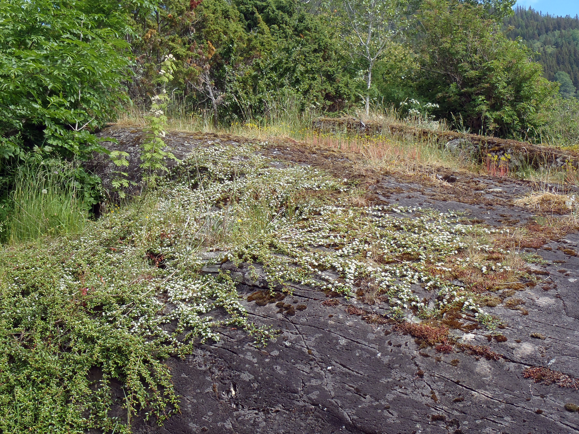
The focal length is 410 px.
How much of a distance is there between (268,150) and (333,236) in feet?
9.94

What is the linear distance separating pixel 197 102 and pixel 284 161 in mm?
5895

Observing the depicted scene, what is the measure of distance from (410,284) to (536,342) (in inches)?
35.0

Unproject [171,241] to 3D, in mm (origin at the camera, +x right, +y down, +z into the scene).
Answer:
(-1147, 240, 3935)

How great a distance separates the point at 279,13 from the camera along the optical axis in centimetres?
1280

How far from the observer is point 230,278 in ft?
10.8

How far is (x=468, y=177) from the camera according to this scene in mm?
6436

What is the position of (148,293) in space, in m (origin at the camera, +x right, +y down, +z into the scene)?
(-1.08, 0.58, 3.09)

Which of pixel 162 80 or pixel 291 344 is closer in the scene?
pixel 291 344

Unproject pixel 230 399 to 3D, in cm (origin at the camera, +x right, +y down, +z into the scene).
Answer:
(-35, 109, 242)

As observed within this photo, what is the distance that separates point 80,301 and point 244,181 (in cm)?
261

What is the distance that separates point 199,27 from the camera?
35.8 feet

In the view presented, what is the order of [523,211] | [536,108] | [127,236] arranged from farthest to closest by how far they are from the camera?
[536,108] > [523,211] > [127,236]

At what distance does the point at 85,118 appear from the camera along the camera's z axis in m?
5.62

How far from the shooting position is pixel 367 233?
3952 millimetres

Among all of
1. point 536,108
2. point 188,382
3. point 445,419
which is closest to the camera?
point 445,419

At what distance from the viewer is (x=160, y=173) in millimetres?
5626

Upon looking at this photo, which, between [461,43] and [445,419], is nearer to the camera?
[445,419]

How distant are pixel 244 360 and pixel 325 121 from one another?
7.25 meters

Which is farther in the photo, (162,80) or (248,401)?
(162,80)

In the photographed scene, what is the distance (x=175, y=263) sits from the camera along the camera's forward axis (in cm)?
364

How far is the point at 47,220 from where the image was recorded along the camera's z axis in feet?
15.3

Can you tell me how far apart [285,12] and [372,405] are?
13460 mm
